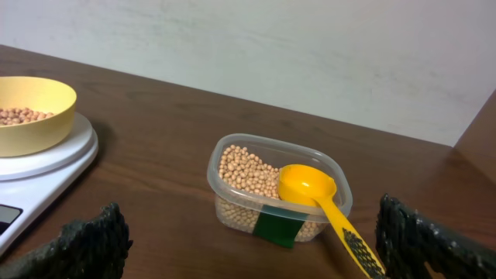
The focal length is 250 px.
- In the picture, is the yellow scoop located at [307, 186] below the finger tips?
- No.
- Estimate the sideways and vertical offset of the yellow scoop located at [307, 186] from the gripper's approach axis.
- It's 6.9 cm to the right and 9.8 cm down.
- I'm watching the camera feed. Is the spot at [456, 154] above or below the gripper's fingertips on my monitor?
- In the frame, the spot at [456, 154] is above the gripper's fingertips.
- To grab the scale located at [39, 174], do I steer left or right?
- Left!
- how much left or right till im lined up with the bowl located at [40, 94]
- Should be 26.1 cm to the left.
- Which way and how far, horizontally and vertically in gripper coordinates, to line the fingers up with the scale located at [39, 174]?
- To line the gripper up with the scale located at [39, 174] in its own frame, it should move 22.2 cm to the left and 7.5 cm down.
